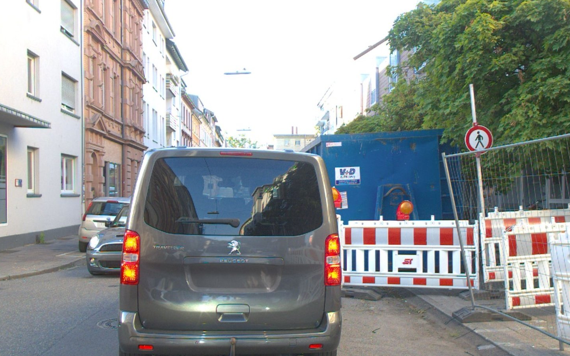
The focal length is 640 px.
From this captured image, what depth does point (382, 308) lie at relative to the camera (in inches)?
366

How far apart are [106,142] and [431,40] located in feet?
68.8

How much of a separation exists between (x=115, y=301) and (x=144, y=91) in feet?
104

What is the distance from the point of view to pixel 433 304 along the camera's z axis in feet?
29.7

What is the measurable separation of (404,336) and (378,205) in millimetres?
4322

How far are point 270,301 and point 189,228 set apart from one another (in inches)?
32.7

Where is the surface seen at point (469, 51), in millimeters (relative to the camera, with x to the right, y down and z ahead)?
(2830, -1856, 9765)

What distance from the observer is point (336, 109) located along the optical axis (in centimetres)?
7083

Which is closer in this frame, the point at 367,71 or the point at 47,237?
the point at 47,237

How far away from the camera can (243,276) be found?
4.94m

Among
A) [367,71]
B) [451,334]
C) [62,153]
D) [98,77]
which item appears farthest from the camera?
[367,71]

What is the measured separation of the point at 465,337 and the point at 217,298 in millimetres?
3478

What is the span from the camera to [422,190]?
11.4 meters

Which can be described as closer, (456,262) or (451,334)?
(451,334)

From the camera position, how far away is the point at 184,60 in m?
55.0

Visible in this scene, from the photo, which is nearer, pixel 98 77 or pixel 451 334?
pixel 451 334

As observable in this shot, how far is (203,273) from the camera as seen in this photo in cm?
488

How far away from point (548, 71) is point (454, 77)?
165cm

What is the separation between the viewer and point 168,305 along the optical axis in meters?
4.88

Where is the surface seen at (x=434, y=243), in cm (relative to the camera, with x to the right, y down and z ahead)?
(227, 94, 961)

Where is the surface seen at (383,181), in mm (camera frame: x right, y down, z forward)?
(1758, 55, 11376)

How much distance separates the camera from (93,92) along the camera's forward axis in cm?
2754

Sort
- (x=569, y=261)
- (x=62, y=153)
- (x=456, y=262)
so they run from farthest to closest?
1. (x=62, y=153)
2. (x=456, y=262)
3. (x=569, y=261)
